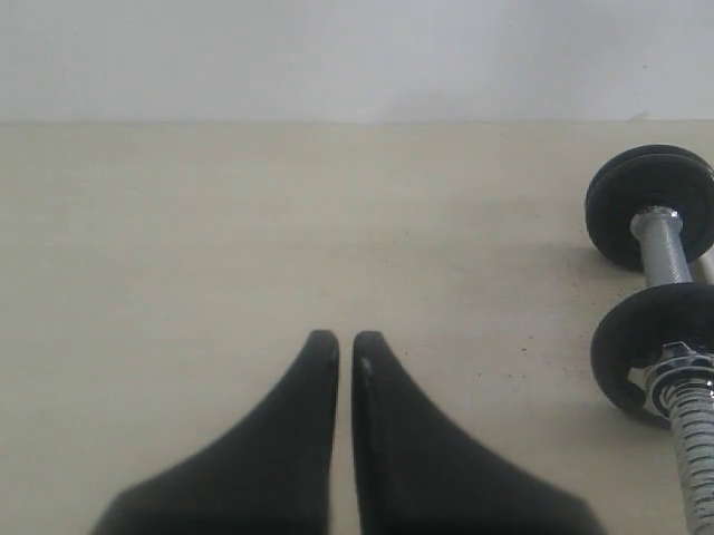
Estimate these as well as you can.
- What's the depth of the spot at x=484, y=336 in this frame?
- 379 millimetres
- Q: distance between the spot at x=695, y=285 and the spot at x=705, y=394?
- 55 millimetres
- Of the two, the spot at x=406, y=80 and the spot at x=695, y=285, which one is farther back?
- The spot at x=406, y=80
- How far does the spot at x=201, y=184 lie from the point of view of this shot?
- 552 millimetres
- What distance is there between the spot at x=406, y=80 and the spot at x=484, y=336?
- 374 millimetres
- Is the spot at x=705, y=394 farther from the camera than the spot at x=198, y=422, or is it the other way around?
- The spot at x=198, y=422
